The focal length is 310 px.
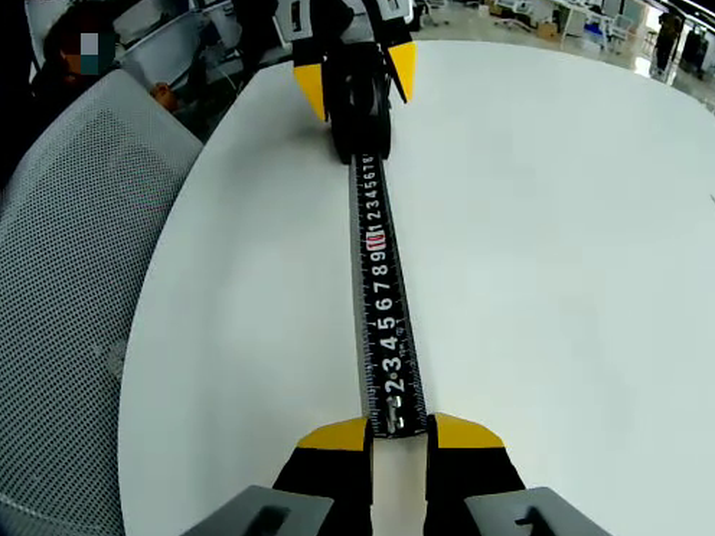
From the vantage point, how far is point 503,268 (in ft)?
0.508

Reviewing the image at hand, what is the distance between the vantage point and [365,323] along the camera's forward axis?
14.4 centimetres

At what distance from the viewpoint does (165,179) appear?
286 millimetres

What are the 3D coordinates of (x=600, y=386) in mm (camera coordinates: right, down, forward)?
(119, 62, 108)

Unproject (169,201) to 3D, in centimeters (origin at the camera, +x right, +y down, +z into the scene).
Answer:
(-21.2, -7.2, 28.8)

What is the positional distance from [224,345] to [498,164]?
0.724ft

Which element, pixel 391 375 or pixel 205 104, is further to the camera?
pixel 205 104

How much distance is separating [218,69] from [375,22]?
1057 millimetres

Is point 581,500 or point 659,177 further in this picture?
point 659,177

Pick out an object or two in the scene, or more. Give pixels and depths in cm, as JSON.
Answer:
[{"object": "case", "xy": [361, 101], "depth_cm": 20.1}, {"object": "blade", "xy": [379, 283], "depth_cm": 15.6}]

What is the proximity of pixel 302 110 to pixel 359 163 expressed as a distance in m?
0.138

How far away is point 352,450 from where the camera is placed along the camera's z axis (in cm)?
7.8

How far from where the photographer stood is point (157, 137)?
277mm

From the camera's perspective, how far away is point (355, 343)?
0.150 m

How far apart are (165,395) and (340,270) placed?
0.458ft

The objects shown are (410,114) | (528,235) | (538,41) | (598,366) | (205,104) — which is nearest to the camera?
(598,366)

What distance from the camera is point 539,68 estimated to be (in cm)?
29.6

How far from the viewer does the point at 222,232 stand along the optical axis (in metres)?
0.213
